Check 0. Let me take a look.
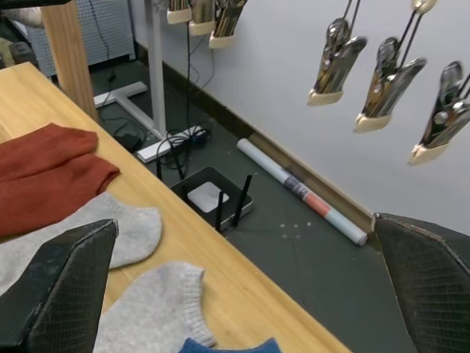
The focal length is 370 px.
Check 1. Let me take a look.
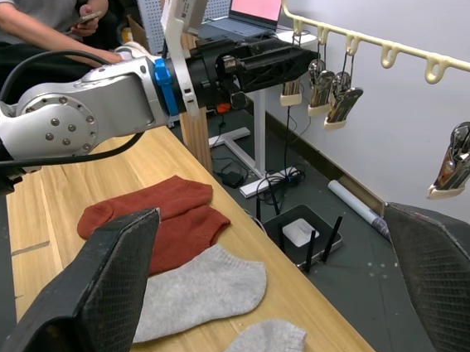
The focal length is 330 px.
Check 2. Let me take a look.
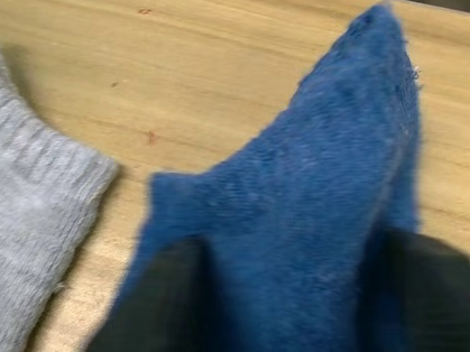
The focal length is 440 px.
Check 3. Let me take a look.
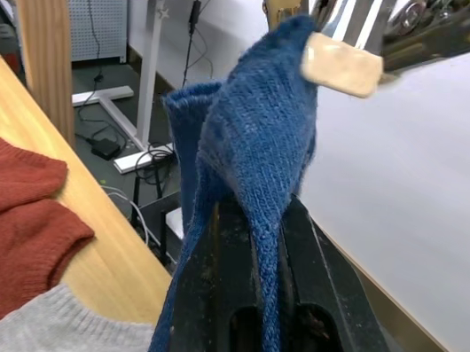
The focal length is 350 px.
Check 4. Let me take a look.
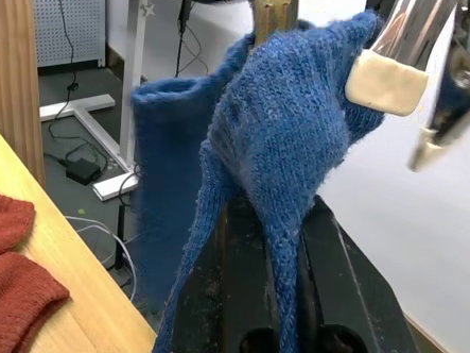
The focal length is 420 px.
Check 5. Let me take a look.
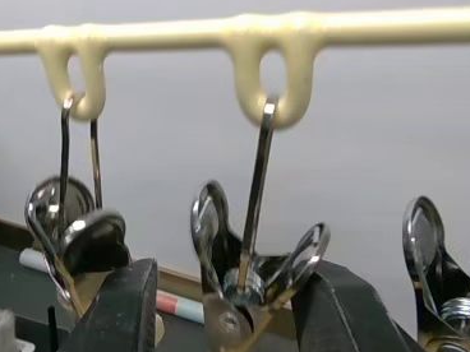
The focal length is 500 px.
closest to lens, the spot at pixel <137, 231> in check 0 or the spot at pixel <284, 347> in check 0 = The spot at pixel <284, 347> in check 0.
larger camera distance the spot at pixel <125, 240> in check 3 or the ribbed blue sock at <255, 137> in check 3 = The spot at pixel <125, 240> in check 3.
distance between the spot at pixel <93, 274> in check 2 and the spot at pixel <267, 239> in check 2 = 4.9cm.
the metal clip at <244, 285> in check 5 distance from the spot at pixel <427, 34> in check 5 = 5.7cm.
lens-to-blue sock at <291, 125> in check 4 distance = 7.3cm.
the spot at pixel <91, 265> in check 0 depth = 8.4cm.
